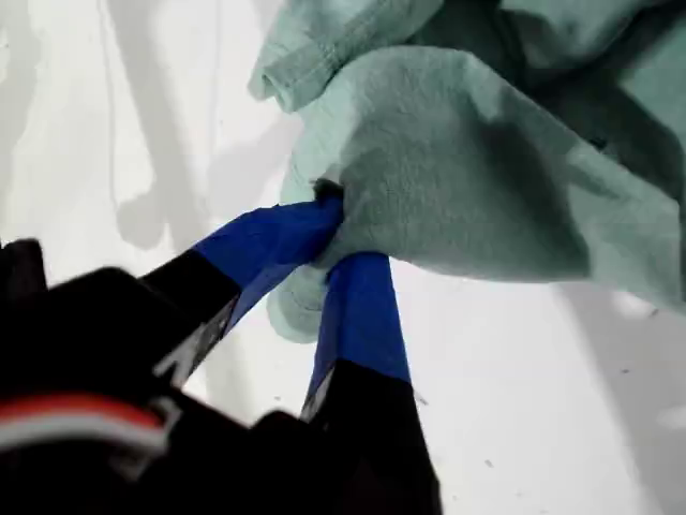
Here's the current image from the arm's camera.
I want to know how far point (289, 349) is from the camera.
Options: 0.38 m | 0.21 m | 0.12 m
0.38 m
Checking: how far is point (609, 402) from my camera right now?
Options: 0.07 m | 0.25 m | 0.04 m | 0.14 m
0.25 m
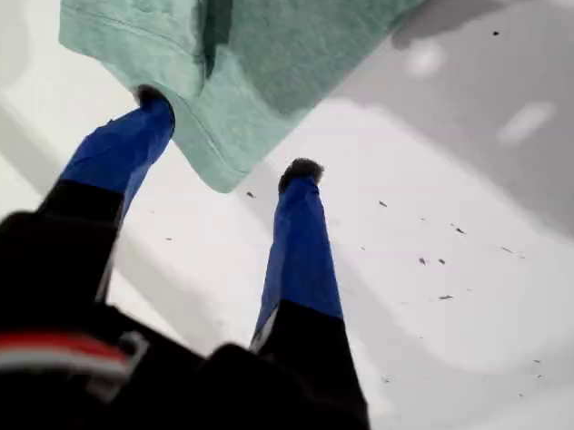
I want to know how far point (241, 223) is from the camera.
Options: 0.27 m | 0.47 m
0.27 m
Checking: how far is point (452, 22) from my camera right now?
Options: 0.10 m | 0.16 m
0.16 m
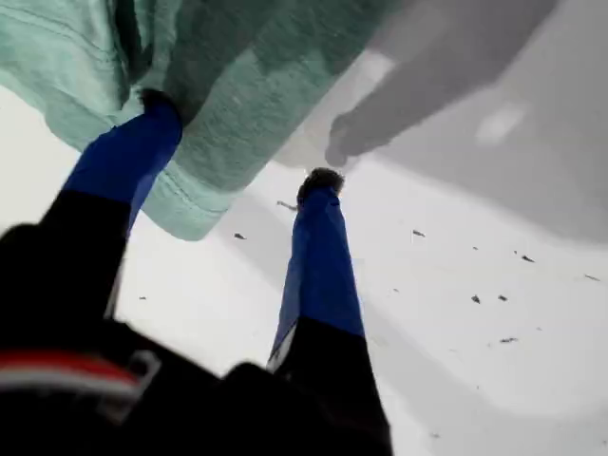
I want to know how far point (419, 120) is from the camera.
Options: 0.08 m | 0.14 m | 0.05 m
0.14 m
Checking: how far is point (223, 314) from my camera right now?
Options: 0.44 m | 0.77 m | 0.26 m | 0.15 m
0.26 m
